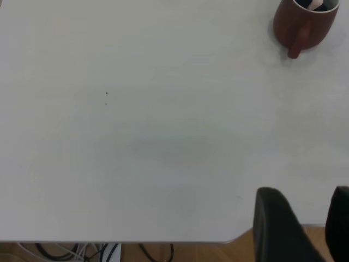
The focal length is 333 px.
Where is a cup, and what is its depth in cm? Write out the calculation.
Pixel: (304, 24)
Edges: (272, 29), (329, 29)
Size in pixels = 329 - 272 = 57 px
Real size: about 9.1 cm
Distance = focal length * real size / size in pixels = 333 * 9.1 / 57 = 53.2 cm
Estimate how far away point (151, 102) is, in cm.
52.7
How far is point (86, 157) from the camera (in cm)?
48.5
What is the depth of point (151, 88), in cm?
53.8
